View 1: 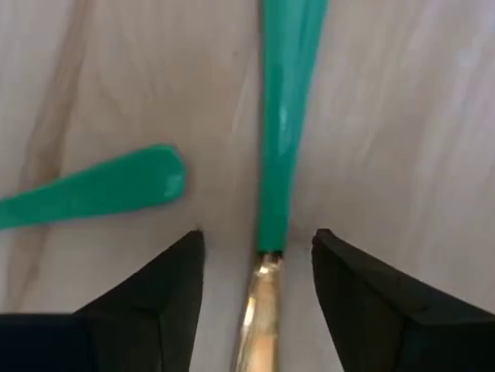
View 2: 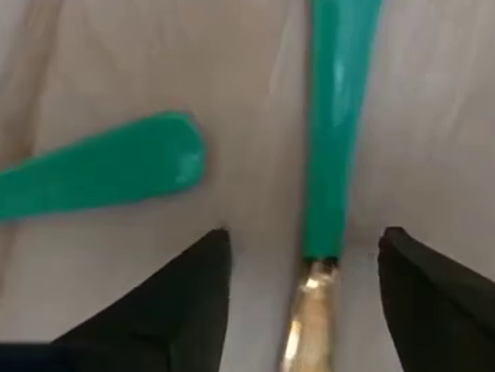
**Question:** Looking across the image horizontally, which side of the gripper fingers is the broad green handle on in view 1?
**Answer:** left

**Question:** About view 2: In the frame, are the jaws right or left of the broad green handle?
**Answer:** right

